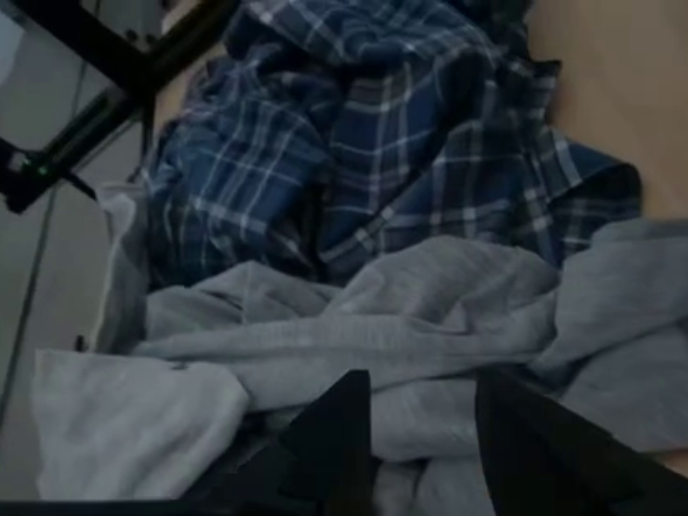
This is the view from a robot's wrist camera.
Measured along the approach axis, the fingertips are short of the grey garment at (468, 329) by 3.6 inches.
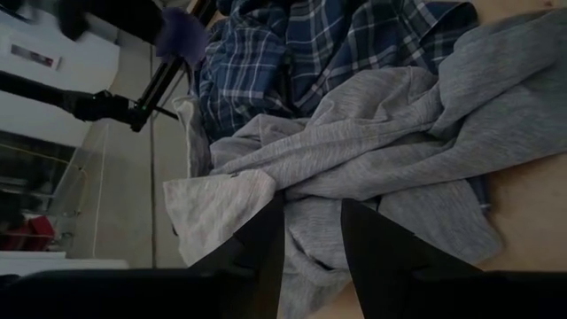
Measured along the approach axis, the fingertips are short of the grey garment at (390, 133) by 3.2 inches.
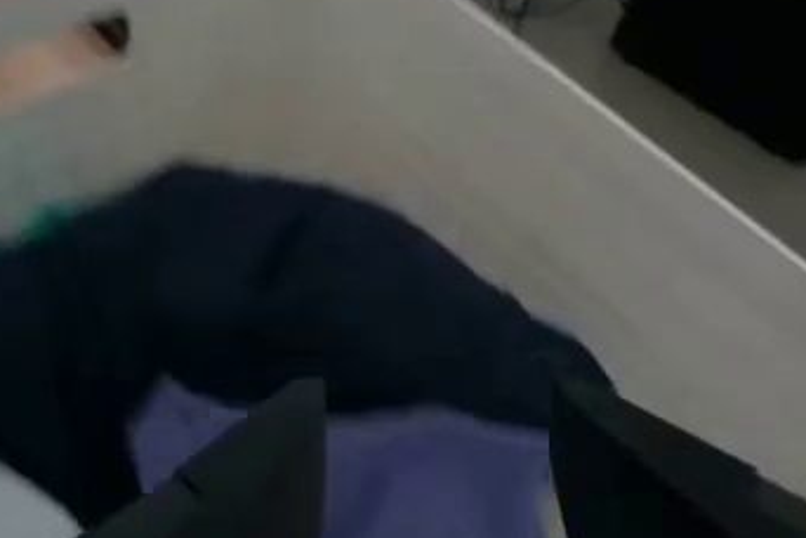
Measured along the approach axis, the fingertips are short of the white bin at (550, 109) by 9.6 inches.
